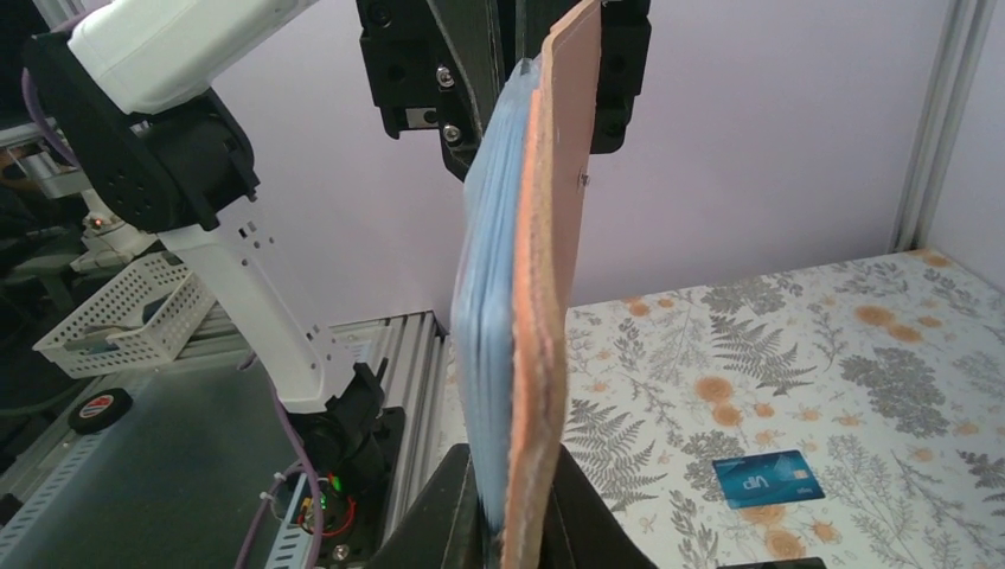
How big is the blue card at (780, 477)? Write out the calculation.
Actual size: about 8.5 cm
Edge pixels: (721, 485), (812, 473)
Size in pixels = sqrt((812 - 721)^2 + (485 - 473)^2) = 92 px
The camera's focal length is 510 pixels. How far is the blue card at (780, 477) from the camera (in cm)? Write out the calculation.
Depth = focal length * actual size / size in pixels = 510 * 8.5 / 92 = 47.1 cm
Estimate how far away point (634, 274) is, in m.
0.784
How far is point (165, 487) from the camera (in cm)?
61.7
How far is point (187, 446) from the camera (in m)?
0.671
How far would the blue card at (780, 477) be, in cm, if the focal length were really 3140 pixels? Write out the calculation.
Depth = focal length * actual size / size in pixels = 3140 * 8.5 / 92 = 290.1 cm
